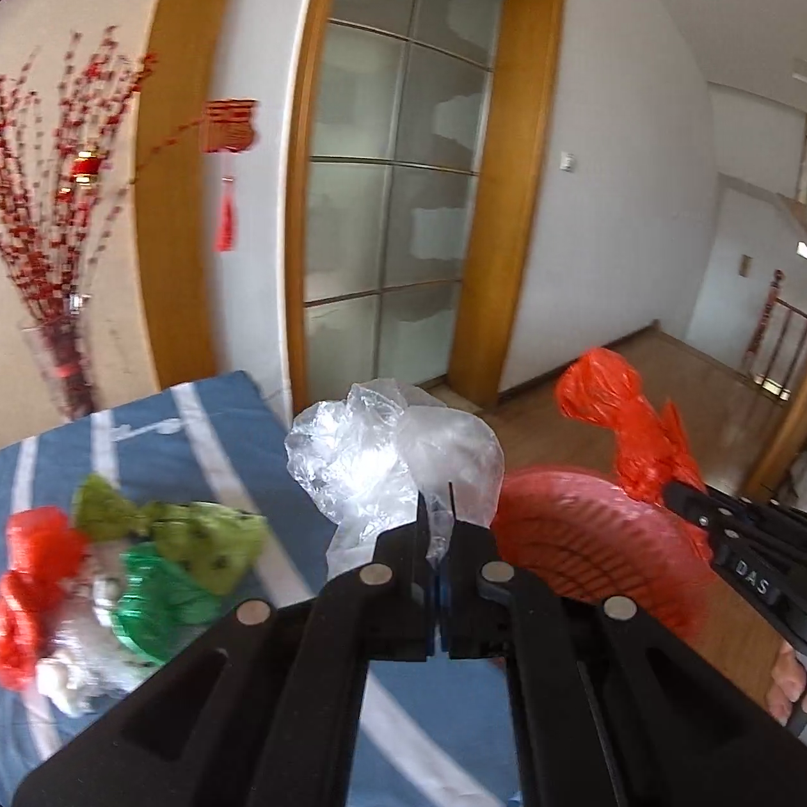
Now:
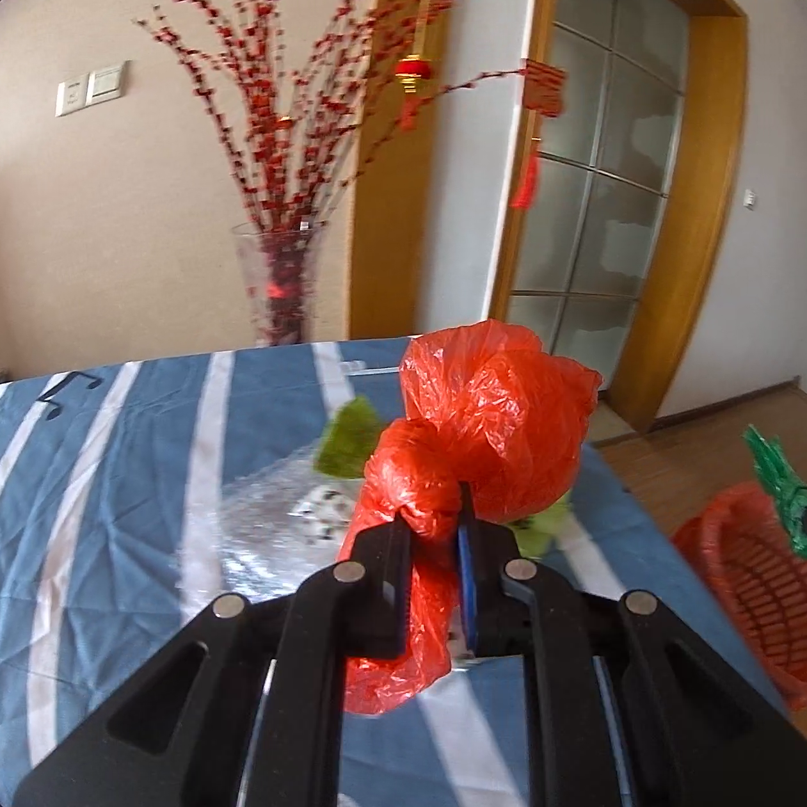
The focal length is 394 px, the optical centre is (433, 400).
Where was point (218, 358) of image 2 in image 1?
[26, 445]
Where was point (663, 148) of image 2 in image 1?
[470, 128]
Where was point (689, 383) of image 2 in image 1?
[530, 351]
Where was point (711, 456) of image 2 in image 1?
[567, 416]
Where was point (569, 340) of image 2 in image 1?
[394, 334]
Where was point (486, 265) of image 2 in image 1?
[274, 286]
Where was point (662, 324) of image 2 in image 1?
[487, 300]
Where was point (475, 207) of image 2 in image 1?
[253, 232]
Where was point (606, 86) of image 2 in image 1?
[402, 76]
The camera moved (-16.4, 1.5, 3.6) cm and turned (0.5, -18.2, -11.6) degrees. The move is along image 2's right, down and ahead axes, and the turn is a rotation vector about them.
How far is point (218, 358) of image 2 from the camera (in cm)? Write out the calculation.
In image 1: (26, 445)
Lens distortion: too large to triangulate
Depth ≈ 42.5 cm
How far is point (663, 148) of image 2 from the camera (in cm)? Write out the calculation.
In image 1: (470, 128)
Lens distortion: too large to triangulate
Depth ≈ 116.8 cm
